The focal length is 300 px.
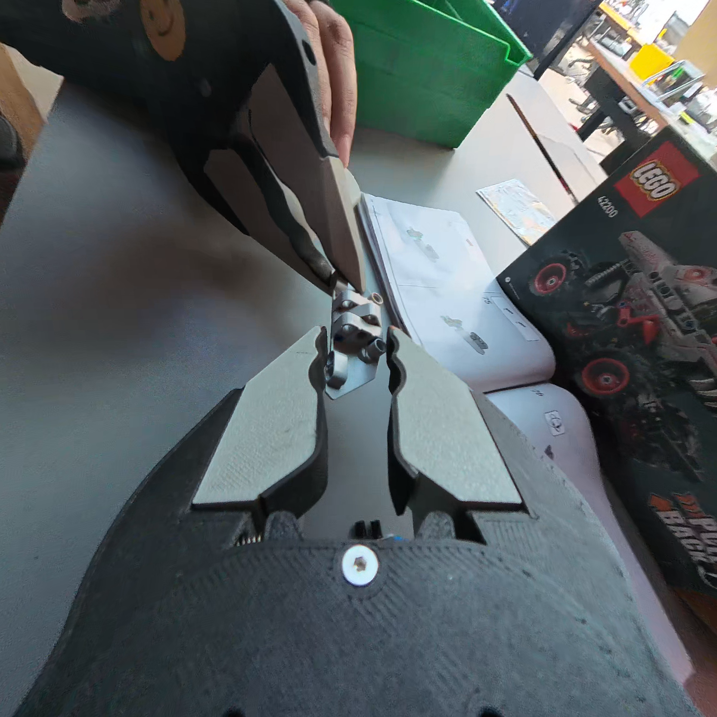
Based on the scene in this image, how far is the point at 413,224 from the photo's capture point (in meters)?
0.275

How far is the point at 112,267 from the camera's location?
16.9 cm

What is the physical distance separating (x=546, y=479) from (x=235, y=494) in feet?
0.227

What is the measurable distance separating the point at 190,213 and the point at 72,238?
66 millimetres

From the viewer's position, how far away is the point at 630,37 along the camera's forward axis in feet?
11.051

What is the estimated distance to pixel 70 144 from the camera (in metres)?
0.193

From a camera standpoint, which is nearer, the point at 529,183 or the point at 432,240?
the point at 432,240

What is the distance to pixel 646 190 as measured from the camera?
0.186 metres

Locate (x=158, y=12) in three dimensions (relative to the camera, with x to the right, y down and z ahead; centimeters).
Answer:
(-8.6, -15.0, 13.0)

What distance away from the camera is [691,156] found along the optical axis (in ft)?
0.551

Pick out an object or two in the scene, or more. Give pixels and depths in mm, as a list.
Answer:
- green bin (427, 70): 289 mm
- open instruction booklet (446, 271): 263 mm
- grey table (116, 271): 168 mm
- dark lego box (640, 310): 197 mm

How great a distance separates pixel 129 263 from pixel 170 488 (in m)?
0.164

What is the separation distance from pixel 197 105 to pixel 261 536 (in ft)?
0.613

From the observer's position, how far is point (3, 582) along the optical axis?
106mm

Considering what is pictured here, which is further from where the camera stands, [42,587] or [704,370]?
[704,370]

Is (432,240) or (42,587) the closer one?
(42,587)

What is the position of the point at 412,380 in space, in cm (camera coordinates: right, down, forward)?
(1.8, 0.7, 9.9)

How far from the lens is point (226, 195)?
6.44 inches
